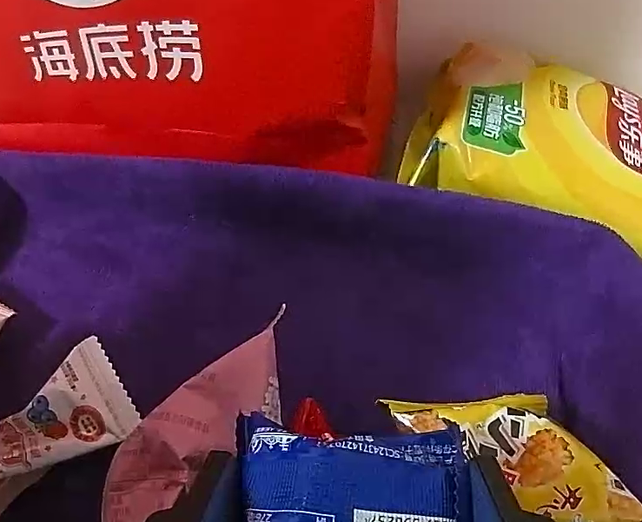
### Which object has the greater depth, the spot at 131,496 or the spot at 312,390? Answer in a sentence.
It would be the spot at 312,390.

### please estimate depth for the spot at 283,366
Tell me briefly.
7.8 inches from the camera.

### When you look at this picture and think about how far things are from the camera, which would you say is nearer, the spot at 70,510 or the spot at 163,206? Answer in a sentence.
The spot at 70,510 is closer to the camera.

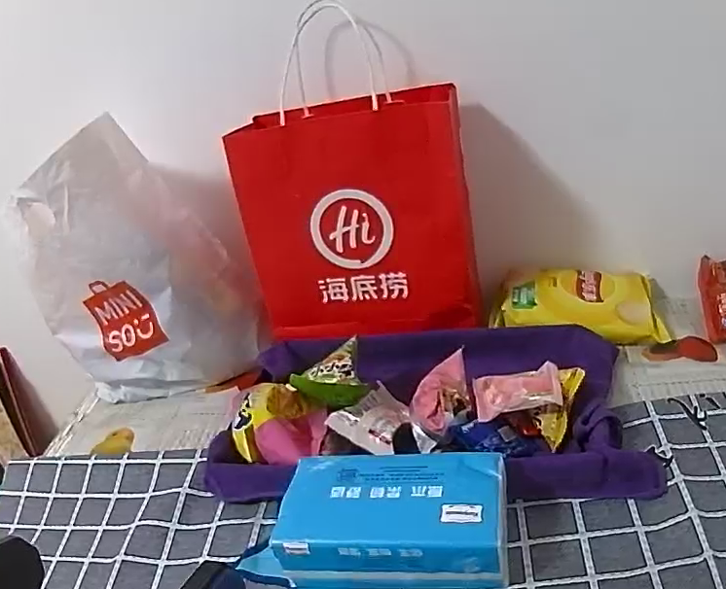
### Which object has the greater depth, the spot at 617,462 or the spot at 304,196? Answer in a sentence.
It would be the spot at 304,196.

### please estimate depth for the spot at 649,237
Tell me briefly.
25.4 inches from the camera.

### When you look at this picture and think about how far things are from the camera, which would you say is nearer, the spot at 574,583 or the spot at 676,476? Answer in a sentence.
The spot at 574,583 is closer to the camera.

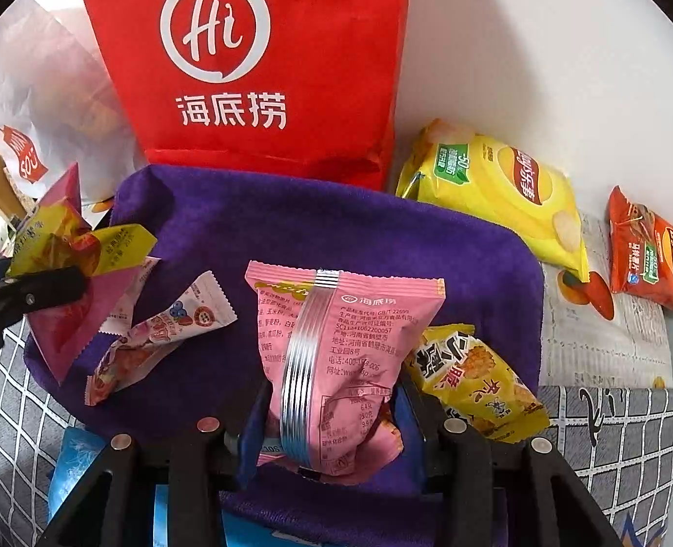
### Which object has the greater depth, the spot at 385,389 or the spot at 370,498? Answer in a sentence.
It would be the spot at 370,498.

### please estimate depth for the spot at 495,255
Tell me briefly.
7.5 inches from the camera.

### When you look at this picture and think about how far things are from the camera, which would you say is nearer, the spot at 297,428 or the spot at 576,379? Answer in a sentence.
The spot at 297,428 is closer to the camera.

